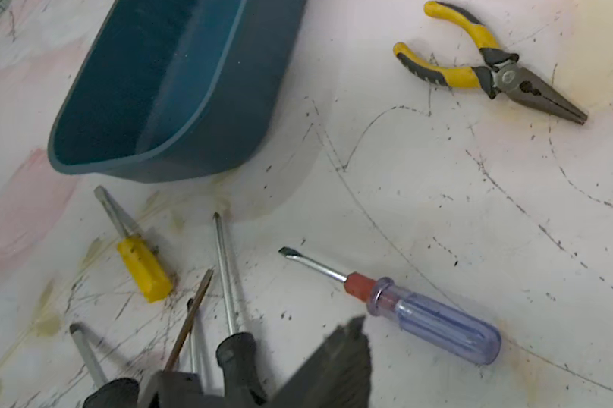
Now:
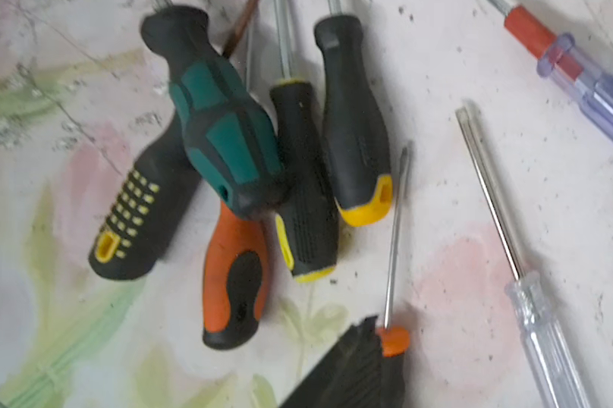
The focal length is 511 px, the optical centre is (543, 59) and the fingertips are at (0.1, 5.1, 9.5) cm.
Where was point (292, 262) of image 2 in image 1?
out of view
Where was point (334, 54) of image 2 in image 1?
[230, 363]
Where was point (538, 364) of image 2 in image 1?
out of view
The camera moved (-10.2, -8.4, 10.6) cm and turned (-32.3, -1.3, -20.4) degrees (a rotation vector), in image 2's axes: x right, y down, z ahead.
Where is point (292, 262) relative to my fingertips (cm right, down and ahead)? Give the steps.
Same point in image 1: out of view, so can't triangulate
Estimated depth ≈ 21.9 cm
Right of the camera ≈ -10.8 cm
Down from the camera ≈ 8.1 cm
Offset = (right, down, depth) − fingertips = (-10.8, 8.1, 21.9) − (0.1, 5.1, 9.5) = (-10.9, 3.0, 12.4) cm
Between the fingers? no
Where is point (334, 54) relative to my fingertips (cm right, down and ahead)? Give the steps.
Same point in image 1: (230, 363)
Lens distortion: small, but non-square pixels can throw off triangulation
Estimated depth ≈ 22.7 cm
Right of the camera = (x − centre x) × depth ÷ focal length = (334 − 543) × 22.7 ÷ 511 = -9.3 cm
Down from the camera = (y − centre y) × depth ÷ focal length = (54 − 59) × 22.7 ÷ 511 = -0.2 cm
Offset = (right, down, depth) − fingertips = (-9.3, -0.2, 22.7) − (0.1, 5.1, 9.5) = (-9.4, -5.3, 13.2) cm
Between the fingers? no
